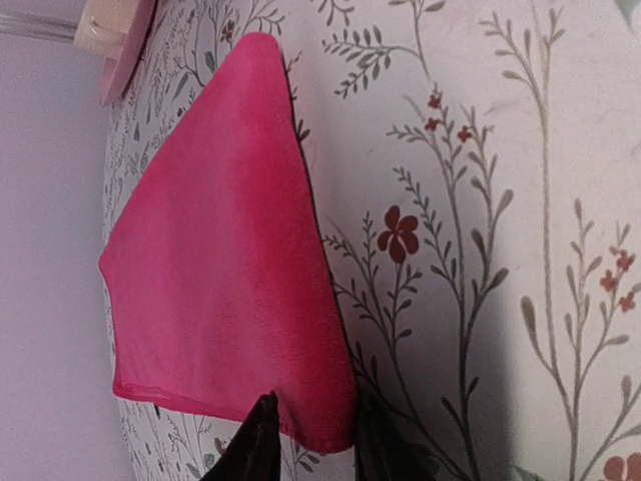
camera-nearest of the spot at pixel 514,427 and the spot at pixel 333,124: the spot at pixel 514,427
the spot at pixel 405,250 or the spot at pixel 283,77 farther away: the spot at pixel 283,77
deeper object, the spot at pixel 171,413 vs the spot at pixel 511,284: the spot at pixel 171,413
sensor-to-spot at pixel 231,109 distance: 12.2 cm
